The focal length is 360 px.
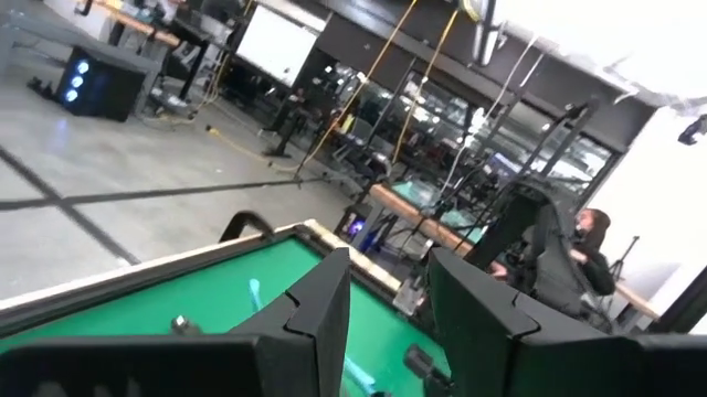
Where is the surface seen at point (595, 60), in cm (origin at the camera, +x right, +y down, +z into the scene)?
(280.6, -167.1, 416.3)

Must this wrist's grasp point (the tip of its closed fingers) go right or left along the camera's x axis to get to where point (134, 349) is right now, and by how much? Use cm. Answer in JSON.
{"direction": "left", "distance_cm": 3.2}

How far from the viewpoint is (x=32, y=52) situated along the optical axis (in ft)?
8.315

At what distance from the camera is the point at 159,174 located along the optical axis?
8.293 ft

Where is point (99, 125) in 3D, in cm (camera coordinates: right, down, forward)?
(-195.1, -58.4, 268.7)

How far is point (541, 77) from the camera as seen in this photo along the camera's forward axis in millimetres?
4483

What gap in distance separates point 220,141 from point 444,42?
3045 millimetres

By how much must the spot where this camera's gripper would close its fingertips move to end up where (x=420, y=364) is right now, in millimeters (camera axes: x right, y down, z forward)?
(68, 183, 333)

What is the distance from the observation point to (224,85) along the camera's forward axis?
5.163 meters

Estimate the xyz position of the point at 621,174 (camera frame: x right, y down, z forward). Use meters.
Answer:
(3.195, -0.330, 4.286)

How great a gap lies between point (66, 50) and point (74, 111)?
0.480 m

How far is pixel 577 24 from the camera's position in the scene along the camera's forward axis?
377.3 centimetres

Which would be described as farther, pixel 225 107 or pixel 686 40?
pixel 225 107

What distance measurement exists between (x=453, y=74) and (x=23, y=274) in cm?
454.6

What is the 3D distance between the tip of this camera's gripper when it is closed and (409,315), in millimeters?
713

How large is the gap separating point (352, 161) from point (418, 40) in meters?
1.826

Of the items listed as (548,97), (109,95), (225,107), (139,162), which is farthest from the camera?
(225,107)

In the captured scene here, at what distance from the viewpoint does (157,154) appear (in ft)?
9.097

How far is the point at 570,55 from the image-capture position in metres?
4.322

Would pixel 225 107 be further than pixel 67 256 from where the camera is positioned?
Yes

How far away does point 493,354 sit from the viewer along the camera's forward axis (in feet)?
0.219

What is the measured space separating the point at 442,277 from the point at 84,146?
288.9 cm

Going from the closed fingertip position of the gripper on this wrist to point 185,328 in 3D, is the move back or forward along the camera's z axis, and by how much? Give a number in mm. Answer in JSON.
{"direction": "forward", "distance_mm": 308}

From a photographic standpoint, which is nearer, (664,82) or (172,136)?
(172,136)

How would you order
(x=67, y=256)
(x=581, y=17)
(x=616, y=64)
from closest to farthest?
(x=67, y=256) < (x=581, y=17) < (x=616, y=64)

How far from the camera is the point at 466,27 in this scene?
14.791 ft

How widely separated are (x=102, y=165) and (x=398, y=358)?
2357mm
